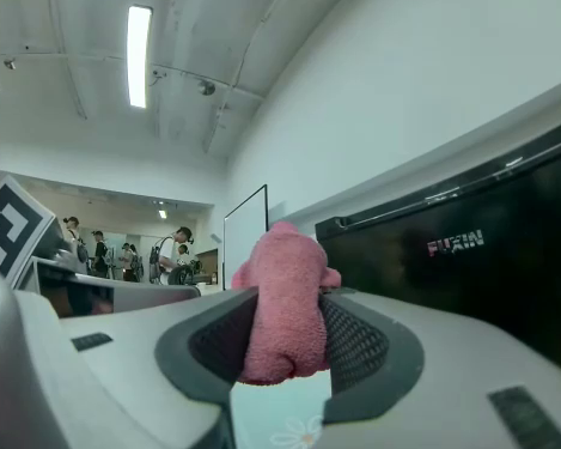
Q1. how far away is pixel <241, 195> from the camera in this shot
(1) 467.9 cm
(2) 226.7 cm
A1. 2

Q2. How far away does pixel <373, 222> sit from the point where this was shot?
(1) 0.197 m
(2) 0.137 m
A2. 1

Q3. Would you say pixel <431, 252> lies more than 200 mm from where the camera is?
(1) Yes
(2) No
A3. 2

